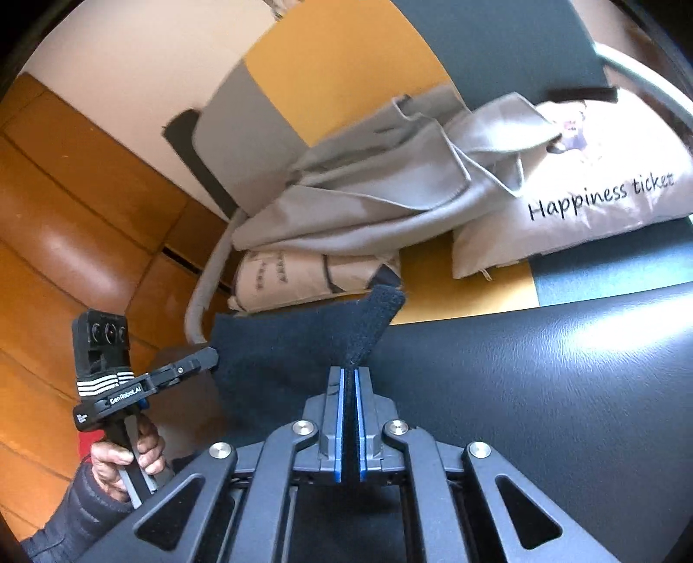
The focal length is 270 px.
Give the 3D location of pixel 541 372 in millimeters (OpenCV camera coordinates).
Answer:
(108, 38, 114)

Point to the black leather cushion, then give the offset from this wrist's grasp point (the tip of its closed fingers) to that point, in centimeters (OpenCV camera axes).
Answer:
[541,389], offset (10.4, 1.1, -2.0)

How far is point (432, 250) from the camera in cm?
43.6

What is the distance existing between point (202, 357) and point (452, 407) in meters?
0.21

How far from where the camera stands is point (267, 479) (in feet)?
0.18

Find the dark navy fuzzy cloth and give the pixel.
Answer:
(285, 346)

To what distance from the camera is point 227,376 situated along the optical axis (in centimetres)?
20.9

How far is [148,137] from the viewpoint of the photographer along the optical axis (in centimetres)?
79.2

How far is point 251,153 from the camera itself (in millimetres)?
635

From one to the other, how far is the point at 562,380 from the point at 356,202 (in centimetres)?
39.6

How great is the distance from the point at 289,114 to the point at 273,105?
2.02 inches

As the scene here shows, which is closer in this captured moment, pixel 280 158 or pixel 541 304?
pixel 541 304

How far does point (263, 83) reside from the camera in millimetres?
462

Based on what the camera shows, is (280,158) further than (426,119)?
Yes

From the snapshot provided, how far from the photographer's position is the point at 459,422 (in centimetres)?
13.1

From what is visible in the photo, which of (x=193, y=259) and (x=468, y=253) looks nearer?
(x=468, y=253)

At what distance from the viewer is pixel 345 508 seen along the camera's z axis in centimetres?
13.1

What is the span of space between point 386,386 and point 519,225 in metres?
0.28

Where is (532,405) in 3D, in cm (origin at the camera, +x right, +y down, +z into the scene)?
(10.0, 5.5, 10.9)

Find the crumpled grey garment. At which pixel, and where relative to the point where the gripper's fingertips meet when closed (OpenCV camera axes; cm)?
[368, 190], offset (4.0, -22.3, 29.3)
